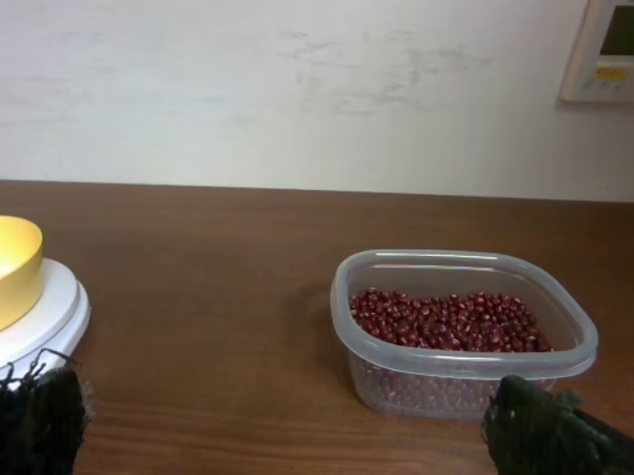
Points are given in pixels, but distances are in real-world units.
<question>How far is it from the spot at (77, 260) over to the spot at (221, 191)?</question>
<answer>~8.9 in</answer>
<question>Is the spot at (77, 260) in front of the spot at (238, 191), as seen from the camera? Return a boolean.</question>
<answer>true</answer>
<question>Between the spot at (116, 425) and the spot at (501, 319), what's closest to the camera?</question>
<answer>the spot at (116, 425)</answer>
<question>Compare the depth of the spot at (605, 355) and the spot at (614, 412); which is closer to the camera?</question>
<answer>the spot at (614, 412)</answer>
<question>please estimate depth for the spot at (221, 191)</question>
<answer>~23.9 in</answer>
